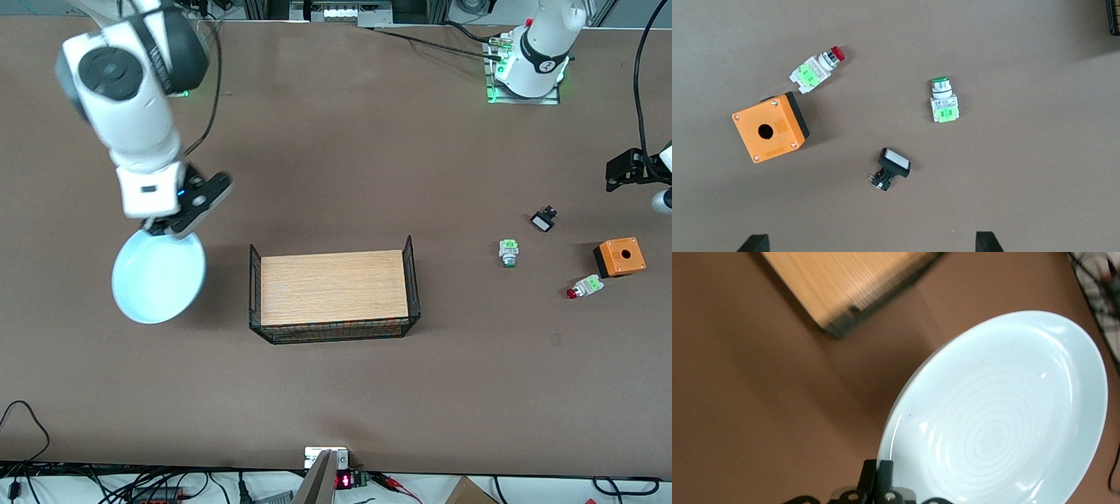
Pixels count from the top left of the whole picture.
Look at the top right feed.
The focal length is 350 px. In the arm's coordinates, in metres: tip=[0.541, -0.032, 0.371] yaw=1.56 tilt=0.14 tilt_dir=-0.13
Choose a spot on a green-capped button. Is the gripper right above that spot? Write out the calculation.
Green-capped button: pixel (943, 101)
Spot straight below the gripper: (893, 93)
Gap right in the picture ~ 0.072 m
Gap up in the picture ~ -0.010 m
Picture right, in the arm's axes = (cos(yaw), sin(yaw)) = (cos(1.56), sin(1.56)) = (0.011, 1.000)
Picture up, in the arm's axes = (-sin(yaw), cos(yaw)) = (-1.000, 0.011)
Move = gap right * picture right + gap up * picture up = 0.072 * (0.011, 1.000) + (-0.010) * (-1.000, 0.011) = (0.011, 0.072) m
New position = tip + move = (0.541, -0.032) + (0.011, 0.072) = (0.552, 0.040) m
Length of the move = sqrt(0.011**2 + 0.072**2) = 0.073 m
Lined up (within 0.02 m)? 0.073 >= 0.02, so no
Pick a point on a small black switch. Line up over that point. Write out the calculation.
Small black switch: pixel (891, 168)
Spot straight below the gripper: (893, 93)
Gap right in the picture ~ -0.005 m
Gap up in the picture ~ -0.109 m
Picture right, in the arm's axes = (cos(yaw), sin(yaw)) = (cos(1.56), sin(1.56)) = (0.011, 1.000)
Picture up, in the arm's axes = (-sin(yaw), cos(yaw)) = (-1.000, 0.011)
Move = gap right * picture right + gap up * picture up = -0.005 * (0.011, 1.000) + (-0.109) * (-1.000, 0.011) = (0.109, -0.006) m
New position = tip + move = (0.541, -0.032) + (0.109, -0.006) = (0.650, -0.038) m
Length of the move = sqrt(0.109**2 + (-0.006)**2) = 0.109 m
Lined up before the move (within 0.02 m)? 0.109 >= 0.02, so no
